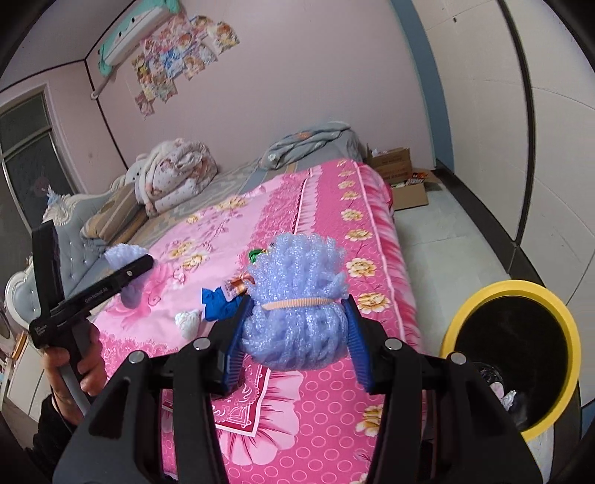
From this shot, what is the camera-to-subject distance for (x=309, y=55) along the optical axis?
1.23 m

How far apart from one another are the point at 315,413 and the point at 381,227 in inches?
15.68

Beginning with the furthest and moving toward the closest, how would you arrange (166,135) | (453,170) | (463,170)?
(166,135) > (453,170) > (463,170)

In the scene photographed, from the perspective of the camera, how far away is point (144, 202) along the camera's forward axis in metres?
1.56

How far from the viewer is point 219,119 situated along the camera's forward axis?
1.63m

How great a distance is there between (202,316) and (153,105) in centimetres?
220.5

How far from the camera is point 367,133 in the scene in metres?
1.54

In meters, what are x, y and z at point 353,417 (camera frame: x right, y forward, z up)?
(0.060, 0.190, -0.193)

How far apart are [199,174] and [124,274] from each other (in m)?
1.66

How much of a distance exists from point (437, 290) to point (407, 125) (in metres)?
1.24

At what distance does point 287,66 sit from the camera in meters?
1.31

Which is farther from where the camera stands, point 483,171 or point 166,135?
point 166,135

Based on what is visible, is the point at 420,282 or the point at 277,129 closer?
the point at 420,282

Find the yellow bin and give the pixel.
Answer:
(513,357)

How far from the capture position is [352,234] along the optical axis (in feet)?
1.50

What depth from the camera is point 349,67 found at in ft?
4.11

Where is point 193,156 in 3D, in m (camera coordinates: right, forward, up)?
(-0.832, 1.571, 0.672)

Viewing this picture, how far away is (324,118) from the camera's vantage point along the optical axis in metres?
1.53
